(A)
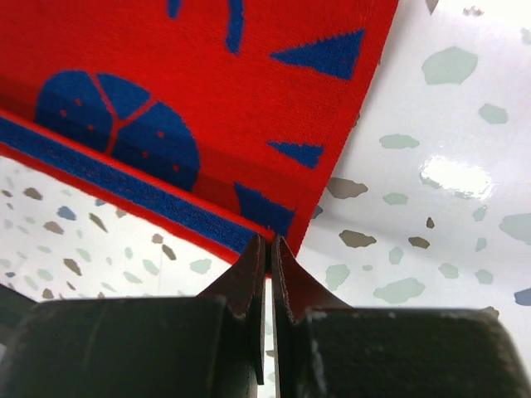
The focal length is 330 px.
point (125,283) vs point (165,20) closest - point (165,20)
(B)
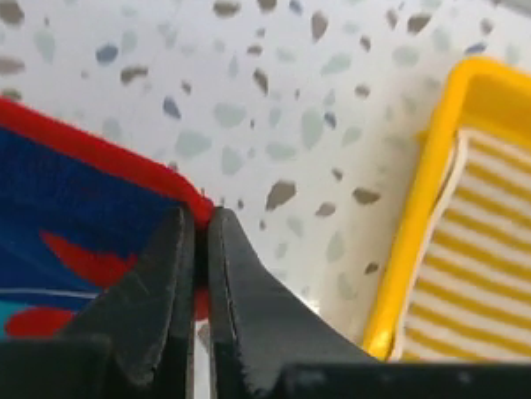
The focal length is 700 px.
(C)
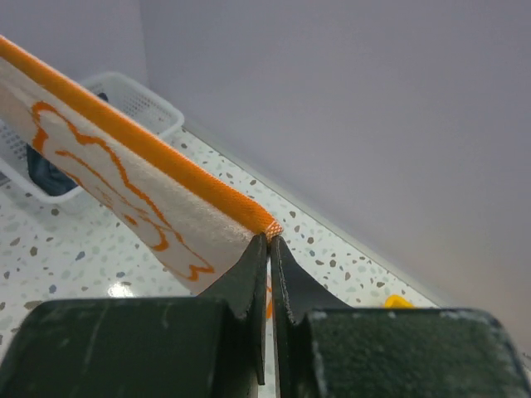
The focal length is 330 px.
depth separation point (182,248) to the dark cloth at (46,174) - 0.51 metres
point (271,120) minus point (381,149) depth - 0.13 metres
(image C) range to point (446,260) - 0.67 metres
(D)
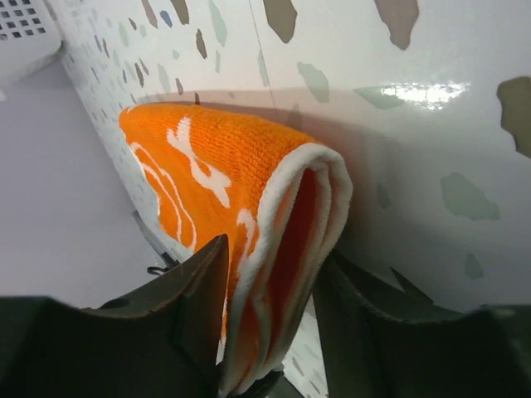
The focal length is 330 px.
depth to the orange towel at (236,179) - 0.13 metres
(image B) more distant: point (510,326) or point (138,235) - point (510,326)
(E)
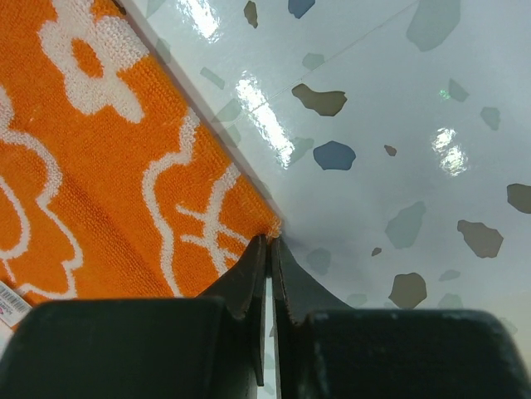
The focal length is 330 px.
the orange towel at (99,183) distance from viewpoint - 0.15 metres
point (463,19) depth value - 0.10 metres
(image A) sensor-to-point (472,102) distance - 0.13 metres
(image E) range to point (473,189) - 0.12 metres
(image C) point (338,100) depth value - 0.59 metres
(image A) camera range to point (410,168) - 0.15 metres
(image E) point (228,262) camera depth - 0.15 metres
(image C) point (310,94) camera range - 0.62 metres
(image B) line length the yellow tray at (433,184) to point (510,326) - 0.11 metres
